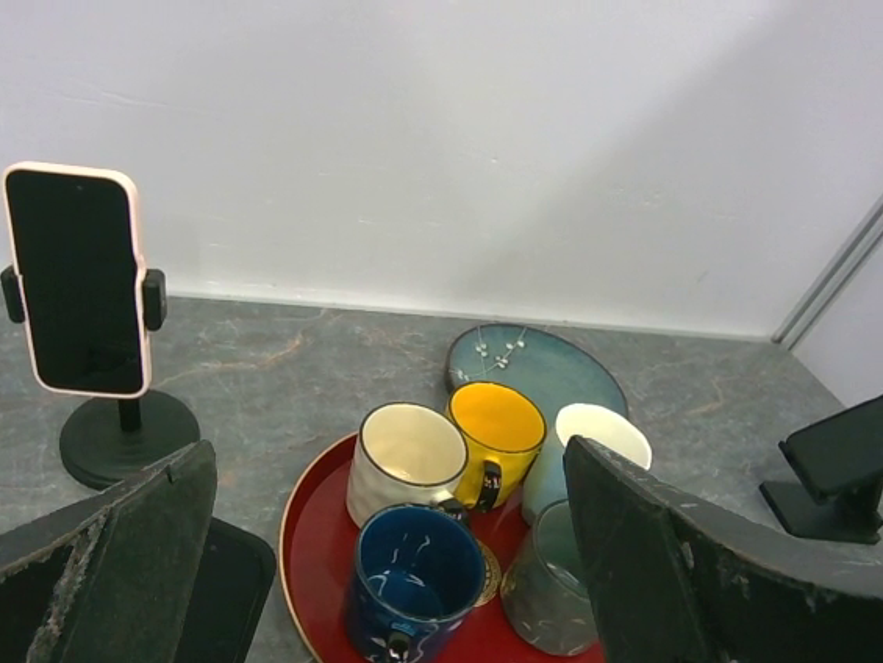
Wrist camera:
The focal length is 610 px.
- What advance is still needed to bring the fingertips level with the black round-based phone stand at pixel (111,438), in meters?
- 0.206 meters
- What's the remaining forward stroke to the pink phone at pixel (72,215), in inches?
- 8.7 inches
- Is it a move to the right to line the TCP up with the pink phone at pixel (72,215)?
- Nope
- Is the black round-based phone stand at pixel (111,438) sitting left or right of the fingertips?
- Left
